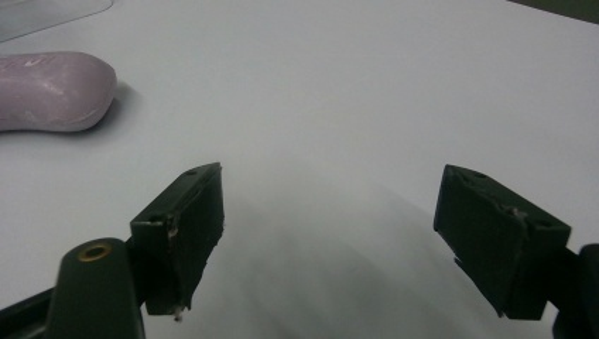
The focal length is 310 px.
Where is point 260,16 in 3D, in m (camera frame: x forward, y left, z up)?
(0.265, 0.033, 0.133)

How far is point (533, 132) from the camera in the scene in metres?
0.184

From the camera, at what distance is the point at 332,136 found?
17.2cm

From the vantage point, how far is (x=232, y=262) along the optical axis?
0.121 m

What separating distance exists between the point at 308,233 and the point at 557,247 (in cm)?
8.5

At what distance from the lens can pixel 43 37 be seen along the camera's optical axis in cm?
22.5

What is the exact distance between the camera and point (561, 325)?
6.3 centimetres

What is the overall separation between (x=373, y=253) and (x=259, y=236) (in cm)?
4.8

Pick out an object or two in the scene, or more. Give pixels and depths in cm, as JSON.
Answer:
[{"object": "soap", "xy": [48, 88], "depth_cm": 14.0}]

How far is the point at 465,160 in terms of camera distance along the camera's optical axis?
0.165 m

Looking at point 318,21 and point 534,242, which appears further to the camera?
point 318,21

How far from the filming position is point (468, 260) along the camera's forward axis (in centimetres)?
8.1

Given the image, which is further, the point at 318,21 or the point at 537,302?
the point at 318,21

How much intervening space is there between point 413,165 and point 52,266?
0.539 ft

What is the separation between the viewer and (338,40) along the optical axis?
24.5cm

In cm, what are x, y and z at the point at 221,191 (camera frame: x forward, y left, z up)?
(9.4, 2.4, -0.7)

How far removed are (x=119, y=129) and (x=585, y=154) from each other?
26.1 centimetres

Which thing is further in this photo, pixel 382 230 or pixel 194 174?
pixel 382 230
